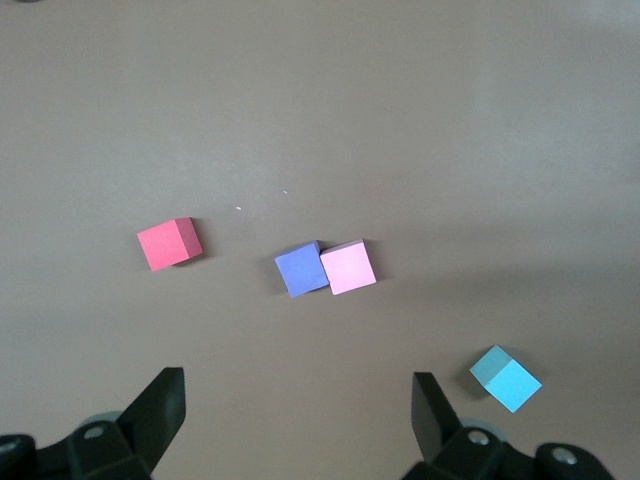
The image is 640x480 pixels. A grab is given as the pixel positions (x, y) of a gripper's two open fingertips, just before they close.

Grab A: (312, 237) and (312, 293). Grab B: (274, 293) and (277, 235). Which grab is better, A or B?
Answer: A

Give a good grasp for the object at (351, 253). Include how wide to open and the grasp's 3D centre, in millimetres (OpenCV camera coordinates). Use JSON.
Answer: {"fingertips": [[323, 239], [328, 296]], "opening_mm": 86, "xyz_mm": [4, 35, 575]}

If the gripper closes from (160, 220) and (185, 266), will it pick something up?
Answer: Yes

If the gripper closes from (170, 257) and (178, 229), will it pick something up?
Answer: No

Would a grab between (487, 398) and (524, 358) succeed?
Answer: Yes

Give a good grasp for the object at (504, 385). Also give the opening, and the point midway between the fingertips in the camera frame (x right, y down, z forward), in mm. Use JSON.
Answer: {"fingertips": [[485, 397], [522, 355]], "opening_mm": 85, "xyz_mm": [272, 199, 578]}

